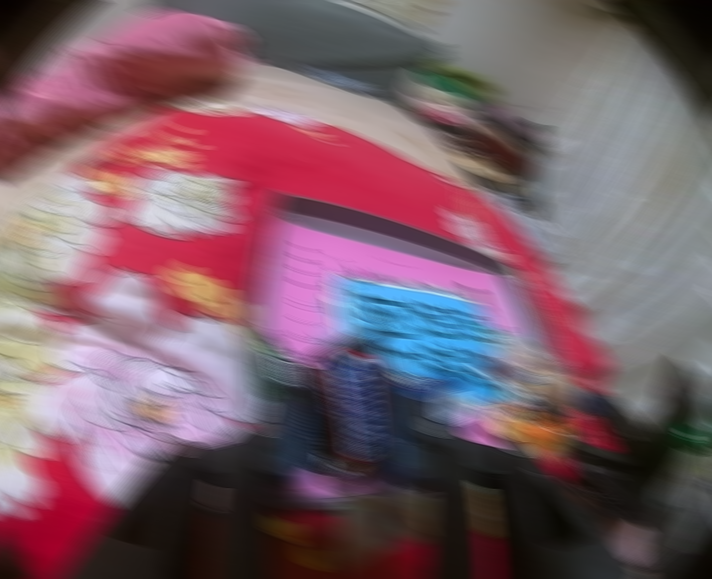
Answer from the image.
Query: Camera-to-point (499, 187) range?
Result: 144.7cm
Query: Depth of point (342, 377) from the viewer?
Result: 9.3cm
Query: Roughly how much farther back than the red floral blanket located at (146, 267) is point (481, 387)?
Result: 7.9cm
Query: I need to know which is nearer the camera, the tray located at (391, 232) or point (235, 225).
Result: point (235, 225)
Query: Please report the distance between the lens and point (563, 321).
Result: 34.2cm
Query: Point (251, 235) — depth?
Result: 21.2cm
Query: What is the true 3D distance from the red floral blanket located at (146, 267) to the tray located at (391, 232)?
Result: 22.2cm
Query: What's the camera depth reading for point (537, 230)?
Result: 119.1cm
